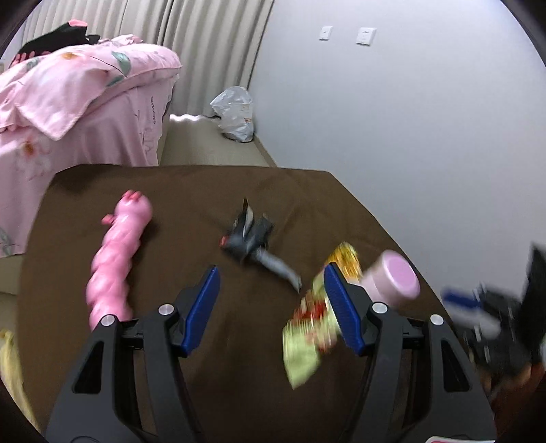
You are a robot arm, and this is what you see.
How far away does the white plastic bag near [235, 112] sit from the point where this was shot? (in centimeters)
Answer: The camera is 146.5 centimeters from the white plastic bag near [235, 112].
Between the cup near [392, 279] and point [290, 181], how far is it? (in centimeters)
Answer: About 24.0 centimeters.
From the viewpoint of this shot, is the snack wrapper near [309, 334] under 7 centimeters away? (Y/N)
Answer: N
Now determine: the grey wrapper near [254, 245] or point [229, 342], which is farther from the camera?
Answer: the grey wrapper near [254, 245]
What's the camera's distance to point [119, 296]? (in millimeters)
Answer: It's about 114 millimeters away.
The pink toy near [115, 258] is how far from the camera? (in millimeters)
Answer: Close to 130 millimeters.
